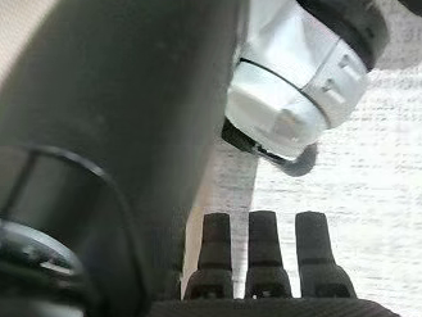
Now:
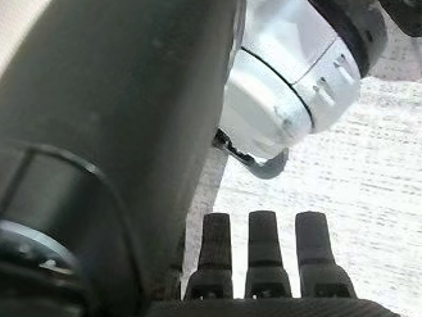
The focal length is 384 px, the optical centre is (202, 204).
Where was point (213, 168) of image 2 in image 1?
[246, 172]
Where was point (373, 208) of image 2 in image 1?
[412, 189]
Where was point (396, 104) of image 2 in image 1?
[419, 84]
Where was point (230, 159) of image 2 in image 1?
[261, 161]
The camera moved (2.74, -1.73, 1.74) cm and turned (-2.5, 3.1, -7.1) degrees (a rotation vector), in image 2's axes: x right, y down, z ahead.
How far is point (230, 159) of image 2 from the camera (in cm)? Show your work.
In image 1: (261, 161)
Lens distortion: small
Without the rotation = (261, 161) rotated by (2.5, -3.1, 7.1) degrees = (246, 151)
Shift in x = 246 - 230 = 16 px
Pixels from centre = 246 - 202 = 44 px
Depth = (focal length * move right - pixels from centre * move ahead) / shift = (384 * 2.74 - 44 * 1.74) / 16 = (1052.16 - 76.56) / 16 = 975.6 / 16 = 61.0 cm
